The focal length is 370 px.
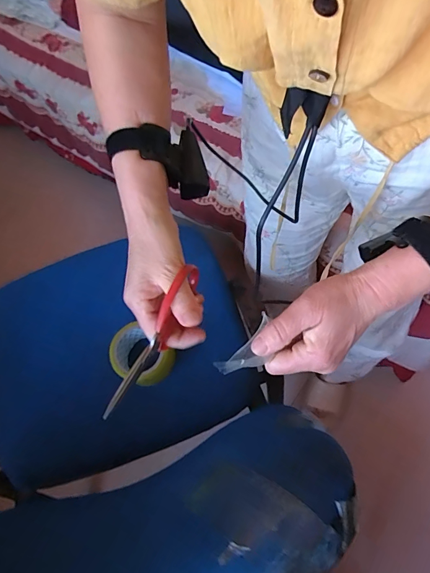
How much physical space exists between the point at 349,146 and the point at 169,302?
0.811 feet

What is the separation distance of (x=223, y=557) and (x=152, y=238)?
0.26 m

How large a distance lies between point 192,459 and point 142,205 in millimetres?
360

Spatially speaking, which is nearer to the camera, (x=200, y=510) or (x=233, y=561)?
(x=233, y=561)

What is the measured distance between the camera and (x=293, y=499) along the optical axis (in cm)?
29.5

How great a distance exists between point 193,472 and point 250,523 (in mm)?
191

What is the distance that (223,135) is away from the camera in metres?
0.89

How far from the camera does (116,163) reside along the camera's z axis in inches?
13.83

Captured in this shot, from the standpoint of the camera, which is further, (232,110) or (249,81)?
(232,110)

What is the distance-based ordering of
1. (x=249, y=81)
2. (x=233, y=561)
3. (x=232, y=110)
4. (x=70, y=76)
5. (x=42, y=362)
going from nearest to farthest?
1. (x=233, y=561)
2. (x=249, y=81)
3. (x=42, y=362)
4. (x=232, y=110)
5. (x=70, y=76)

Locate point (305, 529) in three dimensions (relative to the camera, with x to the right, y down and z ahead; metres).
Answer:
(0.068, 0.183, 0.278)

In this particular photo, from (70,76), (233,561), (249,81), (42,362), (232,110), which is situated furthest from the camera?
(70,76)

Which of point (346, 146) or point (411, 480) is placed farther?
point (411, 480)

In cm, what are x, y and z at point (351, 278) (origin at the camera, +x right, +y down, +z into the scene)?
(11.4, -0.7, 31.1)

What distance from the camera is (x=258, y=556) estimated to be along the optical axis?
27.0 cm

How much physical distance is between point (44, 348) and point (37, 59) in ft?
2.77

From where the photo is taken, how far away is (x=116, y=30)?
0.34 metres

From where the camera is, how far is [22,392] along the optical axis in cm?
71.5

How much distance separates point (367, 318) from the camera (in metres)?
0.31

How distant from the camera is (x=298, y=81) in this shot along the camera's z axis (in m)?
0.25

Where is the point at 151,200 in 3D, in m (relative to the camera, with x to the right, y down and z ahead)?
(-0.059, -0.080, 0.342)

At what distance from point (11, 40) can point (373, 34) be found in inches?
51.15

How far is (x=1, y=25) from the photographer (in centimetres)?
112.2
